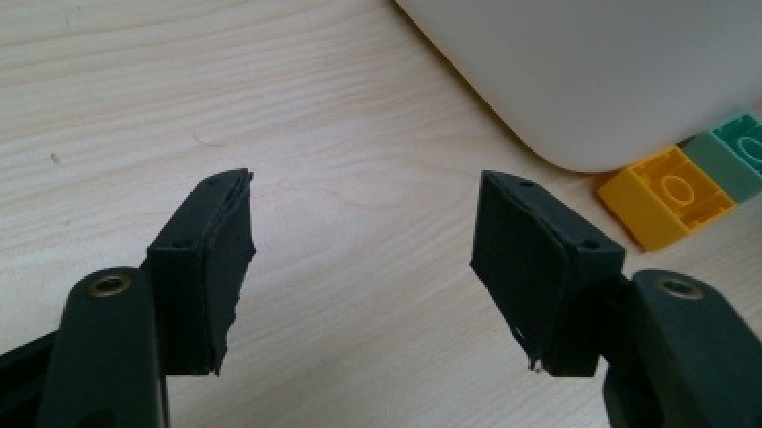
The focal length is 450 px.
Measured across, the glossy yellow-orange studded brick at pixel (660, 195) comes to 3.8 cm.
From where the picture was taken, the glossy yellow-orange studded brick at pixel (660, 195) is about 17.1 cm away.
